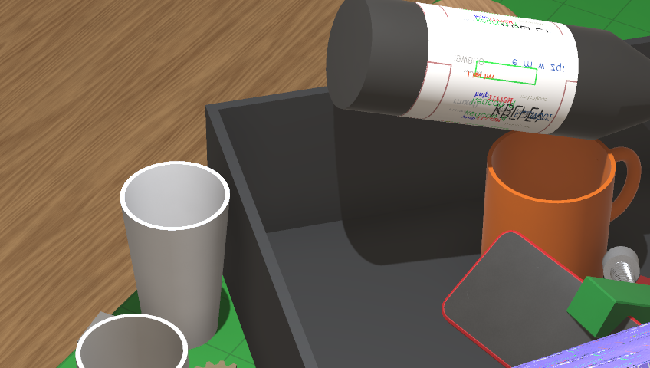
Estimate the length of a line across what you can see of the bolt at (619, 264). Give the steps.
Actual size ≈ 2.4 cm
Edges: (602, 264), (638, 264)
Size in the image = 638 - 602 = 36 px
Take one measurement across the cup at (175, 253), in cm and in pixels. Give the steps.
Actual size ≈ 6.2 cm
Edges: (129, 250), (223, 258)
Size in the image = sqrt((223 - 129)^2 + (258 - 250)^2) = 94 px
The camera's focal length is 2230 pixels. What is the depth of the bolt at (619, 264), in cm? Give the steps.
Depth = focal length * actual size / size in the image = 2230 * 2.4 / 36 = 148.7 cm
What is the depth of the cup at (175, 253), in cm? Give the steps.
Depth = focal length * actual size / size in the image = 2230 * 6.2 / 94 = 147.1 cm
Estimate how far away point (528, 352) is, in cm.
138.4
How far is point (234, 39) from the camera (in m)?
3.360
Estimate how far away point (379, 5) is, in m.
1.439
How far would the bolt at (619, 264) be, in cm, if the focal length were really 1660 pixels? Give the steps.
Depth = focal length * actual size / size in the image = 1660 * 2.4 / 36 = 110.7 cm
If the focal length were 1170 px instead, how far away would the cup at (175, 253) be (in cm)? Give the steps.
Depth = focal length * actual size / size in the image = 1170 * 6.2 / 94 = 77.2 cm
